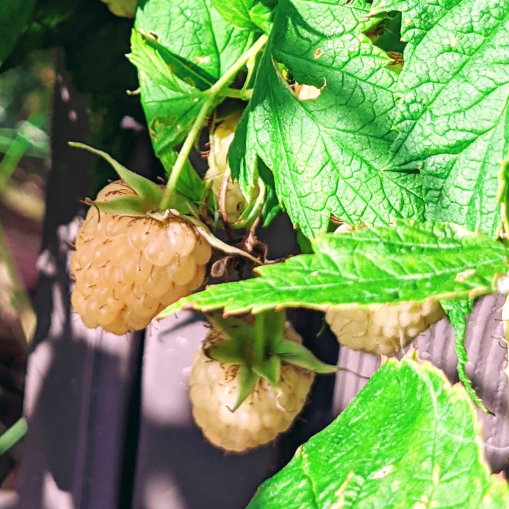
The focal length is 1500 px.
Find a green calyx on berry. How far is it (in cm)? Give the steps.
Location: (156, 202)
Edges: (71, 145), (256, 261)
Size in pixels = √((256 - 71)² + (261 - 145)²) = 218 px
Physical size ≈ 3.1 cm
Depth = focal length × physical size / size in pixels = 1500 × 3.1 / 218 = 21.3 cm
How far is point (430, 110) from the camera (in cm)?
17.4
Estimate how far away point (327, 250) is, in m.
0.148
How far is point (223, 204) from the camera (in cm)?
21.2
